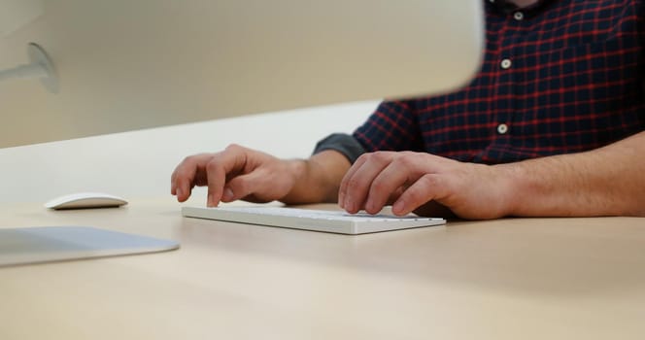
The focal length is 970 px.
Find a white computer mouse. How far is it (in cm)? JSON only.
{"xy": [85, 201], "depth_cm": 125.7}
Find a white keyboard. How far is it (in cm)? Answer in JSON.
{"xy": [310, 220], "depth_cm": 92.1}
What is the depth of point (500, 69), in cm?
142.7
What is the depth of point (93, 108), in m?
0.782
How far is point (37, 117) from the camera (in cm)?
82.3
